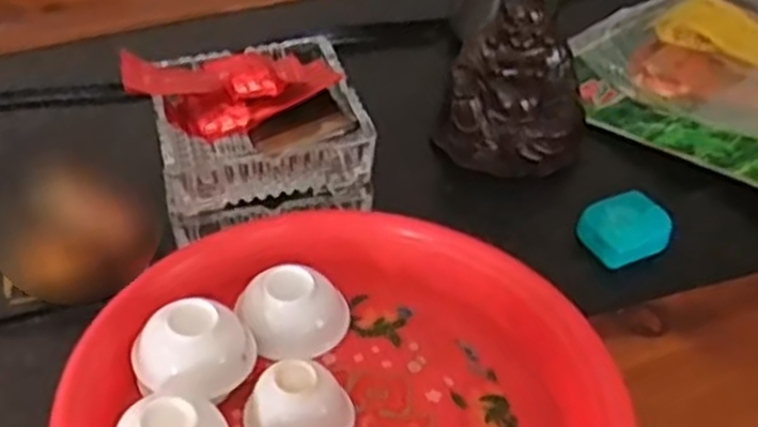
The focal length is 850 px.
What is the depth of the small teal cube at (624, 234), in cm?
48.9
